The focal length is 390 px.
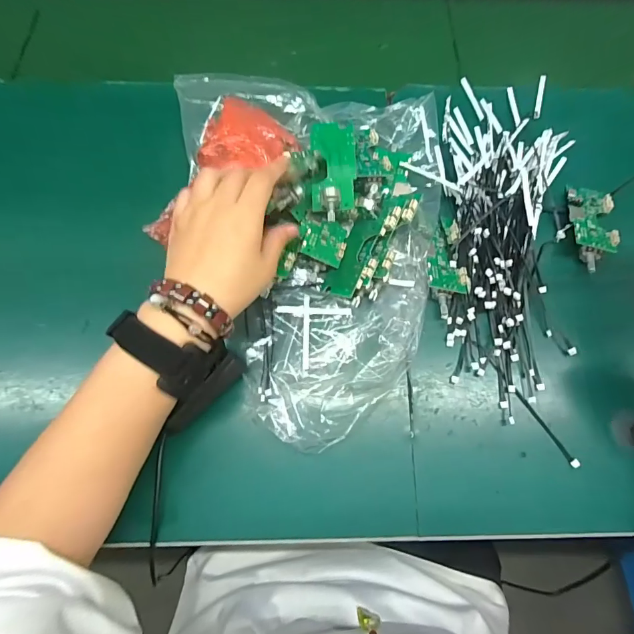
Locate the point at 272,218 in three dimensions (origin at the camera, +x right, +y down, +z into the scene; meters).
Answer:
(-0.037, -0.089, 0.358)

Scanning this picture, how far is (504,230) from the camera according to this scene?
0.354 meters

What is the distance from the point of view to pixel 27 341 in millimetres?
354

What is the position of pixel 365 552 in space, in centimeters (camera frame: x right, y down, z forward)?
(5.6, 25.9, 42.7)

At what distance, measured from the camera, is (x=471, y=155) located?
0.387 metres

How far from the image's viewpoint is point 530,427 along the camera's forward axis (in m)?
0.313

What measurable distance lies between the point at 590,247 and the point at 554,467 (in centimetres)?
19.4

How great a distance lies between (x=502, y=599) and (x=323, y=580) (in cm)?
20.0

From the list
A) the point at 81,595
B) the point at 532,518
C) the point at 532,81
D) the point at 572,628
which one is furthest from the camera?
the point at 532,81

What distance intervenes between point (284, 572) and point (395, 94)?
0.518 meters

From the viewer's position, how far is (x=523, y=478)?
30.1 centimetres

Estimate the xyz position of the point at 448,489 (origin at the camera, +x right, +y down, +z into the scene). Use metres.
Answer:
(0.106, 0.136, 0.304)

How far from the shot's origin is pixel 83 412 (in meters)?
0.260

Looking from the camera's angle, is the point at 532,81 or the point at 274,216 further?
the point at 532,81

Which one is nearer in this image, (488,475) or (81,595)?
(81,595)

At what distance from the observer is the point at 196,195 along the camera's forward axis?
29.3 cm

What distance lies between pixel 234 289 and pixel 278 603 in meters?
0.301

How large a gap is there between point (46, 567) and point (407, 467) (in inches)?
9.54

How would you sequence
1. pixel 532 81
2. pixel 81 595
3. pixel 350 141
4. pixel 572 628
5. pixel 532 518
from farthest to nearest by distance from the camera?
pixel 532 81 → pixel 572 628 → pixel 350 141 → pixel 532 518 → pixel 81 595

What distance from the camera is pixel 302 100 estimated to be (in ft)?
1.231

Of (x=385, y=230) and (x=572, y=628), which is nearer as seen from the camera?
(x=385, y=230)

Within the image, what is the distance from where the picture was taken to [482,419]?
31.7 centimetres

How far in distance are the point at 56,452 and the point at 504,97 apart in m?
0.512
